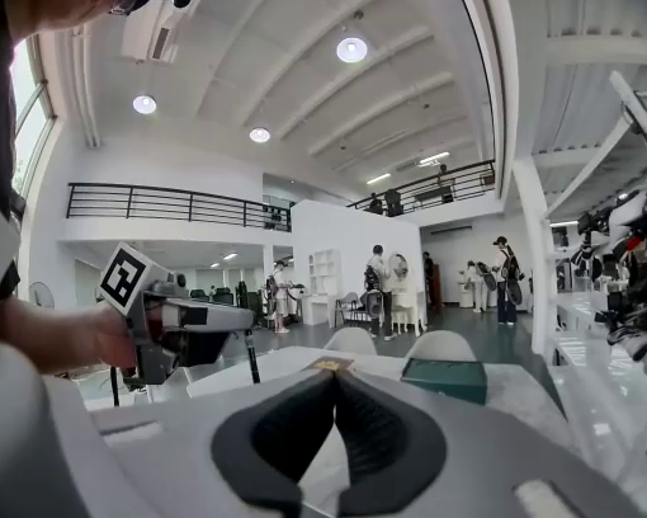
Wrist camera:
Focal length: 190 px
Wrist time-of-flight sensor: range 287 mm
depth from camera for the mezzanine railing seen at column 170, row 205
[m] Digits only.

4.33

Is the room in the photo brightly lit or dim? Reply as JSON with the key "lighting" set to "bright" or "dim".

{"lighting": "bright"}

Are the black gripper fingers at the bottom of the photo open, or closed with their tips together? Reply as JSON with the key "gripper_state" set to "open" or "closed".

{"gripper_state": "closed"}

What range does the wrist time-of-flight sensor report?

287 mm

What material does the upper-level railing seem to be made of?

Black-painted metal

